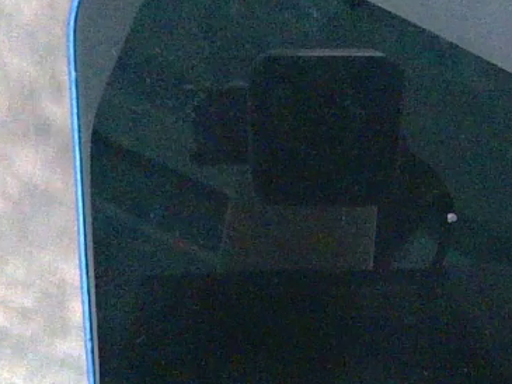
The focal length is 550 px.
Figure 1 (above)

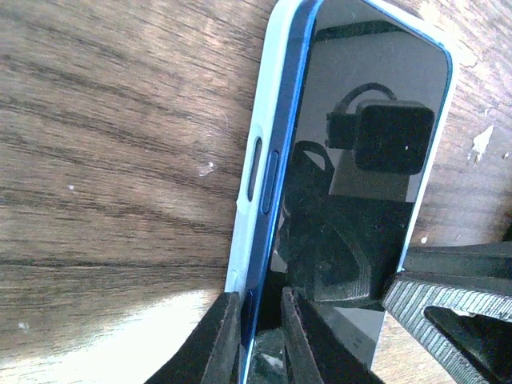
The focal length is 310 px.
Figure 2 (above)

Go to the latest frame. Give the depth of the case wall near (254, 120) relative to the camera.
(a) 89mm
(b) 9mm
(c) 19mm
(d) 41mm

a

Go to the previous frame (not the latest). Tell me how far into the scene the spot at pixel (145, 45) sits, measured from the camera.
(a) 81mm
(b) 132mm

a

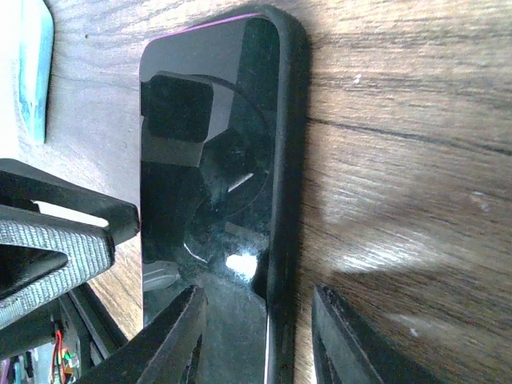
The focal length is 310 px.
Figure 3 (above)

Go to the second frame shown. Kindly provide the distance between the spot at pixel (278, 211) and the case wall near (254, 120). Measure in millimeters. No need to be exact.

27mm

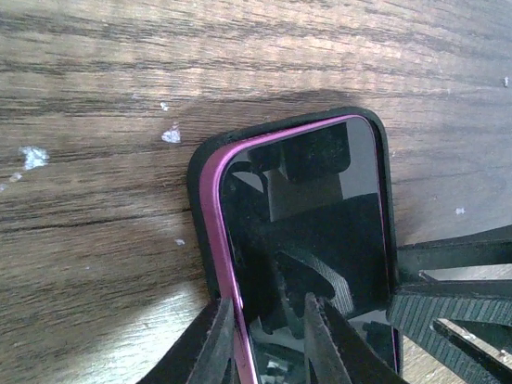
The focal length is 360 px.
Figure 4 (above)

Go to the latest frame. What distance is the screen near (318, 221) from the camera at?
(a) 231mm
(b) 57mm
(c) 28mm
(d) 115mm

d

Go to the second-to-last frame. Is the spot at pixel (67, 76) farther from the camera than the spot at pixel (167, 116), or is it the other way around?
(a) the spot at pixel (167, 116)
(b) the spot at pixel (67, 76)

b

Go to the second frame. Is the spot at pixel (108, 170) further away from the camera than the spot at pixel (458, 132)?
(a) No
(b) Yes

a

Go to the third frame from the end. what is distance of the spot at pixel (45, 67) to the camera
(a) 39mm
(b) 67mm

b

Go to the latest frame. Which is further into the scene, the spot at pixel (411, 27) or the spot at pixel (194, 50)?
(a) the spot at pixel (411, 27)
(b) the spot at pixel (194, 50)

a

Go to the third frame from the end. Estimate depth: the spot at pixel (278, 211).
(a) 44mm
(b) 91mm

b

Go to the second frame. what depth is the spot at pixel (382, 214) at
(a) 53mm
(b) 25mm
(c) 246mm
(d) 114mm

d

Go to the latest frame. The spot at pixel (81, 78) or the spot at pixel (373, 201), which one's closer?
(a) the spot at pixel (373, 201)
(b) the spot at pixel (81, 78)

b

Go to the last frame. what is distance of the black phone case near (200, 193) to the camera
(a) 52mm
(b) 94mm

b

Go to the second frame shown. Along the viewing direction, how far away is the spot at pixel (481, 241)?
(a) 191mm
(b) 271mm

a

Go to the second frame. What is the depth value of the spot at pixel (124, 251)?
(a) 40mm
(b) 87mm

b

